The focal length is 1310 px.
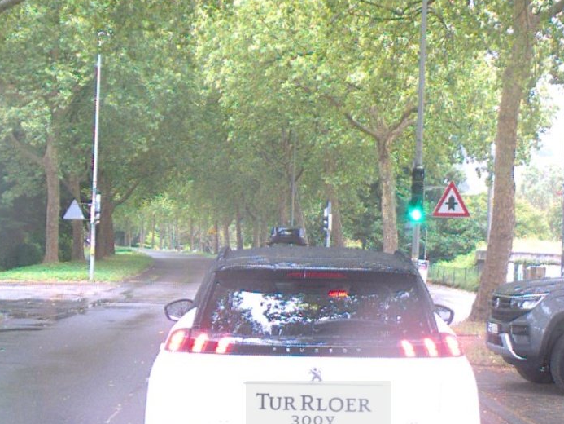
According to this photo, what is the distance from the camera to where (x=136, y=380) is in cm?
633

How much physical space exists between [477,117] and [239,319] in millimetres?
38821

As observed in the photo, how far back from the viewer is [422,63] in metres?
34.6

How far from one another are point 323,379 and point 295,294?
1.35 feet

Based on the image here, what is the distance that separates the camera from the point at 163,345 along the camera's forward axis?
6.35m

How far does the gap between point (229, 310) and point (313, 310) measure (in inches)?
16.4

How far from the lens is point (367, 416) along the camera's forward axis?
624 centimetres

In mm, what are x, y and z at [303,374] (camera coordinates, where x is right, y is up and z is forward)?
(105, -741, 6289)

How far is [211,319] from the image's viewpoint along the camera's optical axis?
6404 millimetres

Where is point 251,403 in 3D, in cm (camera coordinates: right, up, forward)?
(-14, -87, 629)

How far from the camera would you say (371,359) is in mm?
6284

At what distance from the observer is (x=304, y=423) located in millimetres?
6270

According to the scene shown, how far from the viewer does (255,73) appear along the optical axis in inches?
1925

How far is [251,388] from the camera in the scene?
6314 millimetres

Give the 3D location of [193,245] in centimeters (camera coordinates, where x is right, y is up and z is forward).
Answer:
(-43, -15, 638)
